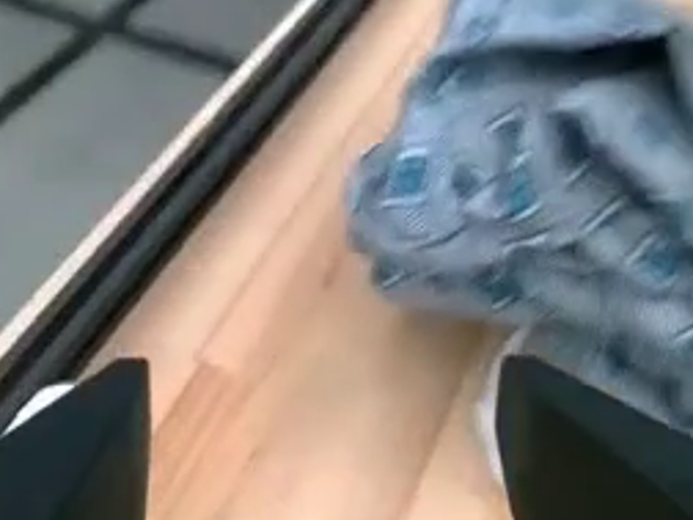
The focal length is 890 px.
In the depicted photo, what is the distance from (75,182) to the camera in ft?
5.211

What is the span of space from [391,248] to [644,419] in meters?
0.200

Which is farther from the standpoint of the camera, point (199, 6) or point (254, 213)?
point (199, 6)

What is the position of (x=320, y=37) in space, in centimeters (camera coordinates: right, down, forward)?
(-1.5, -11.7, 46.8)

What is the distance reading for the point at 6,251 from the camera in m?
1.465

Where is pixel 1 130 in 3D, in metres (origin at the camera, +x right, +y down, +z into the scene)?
(-0.684, -0.256, 1.687)

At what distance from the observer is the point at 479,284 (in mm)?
311

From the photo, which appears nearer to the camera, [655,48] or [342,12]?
[655,48]

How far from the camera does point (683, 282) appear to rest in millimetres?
298

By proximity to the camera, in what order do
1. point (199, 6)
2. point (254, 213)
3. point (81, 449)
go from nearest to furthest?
1. point (81, 449)
2. point (254, 213)
3. point (199, 6)

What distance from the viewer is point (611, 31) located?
0.932 ft

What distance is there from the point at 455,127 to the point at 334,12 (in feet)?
0.705

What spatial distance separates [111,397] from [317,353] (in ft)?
0.849

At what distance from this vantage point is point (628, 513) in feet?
0.261

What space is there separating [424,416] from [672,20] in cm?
15.5

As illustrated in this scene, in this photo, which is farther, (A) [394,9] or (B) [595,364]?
(A) [394,9]

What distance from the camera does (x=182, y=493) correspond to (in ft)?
0.991

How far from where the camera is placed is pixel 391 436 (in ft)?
1.059

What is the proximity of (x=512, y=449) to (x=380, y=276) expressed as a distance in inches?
9.02

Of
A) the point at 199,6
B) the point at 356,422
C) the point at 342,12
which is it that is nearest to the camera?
the point at 356,422

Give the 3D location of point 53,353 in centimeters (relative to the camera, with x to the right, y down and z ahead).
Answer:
(-10.8, 3.4, 31.6)

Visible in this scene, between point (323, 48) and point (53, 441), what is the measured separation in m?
0.415

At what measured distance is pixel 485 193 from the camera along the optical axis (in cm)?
28.5
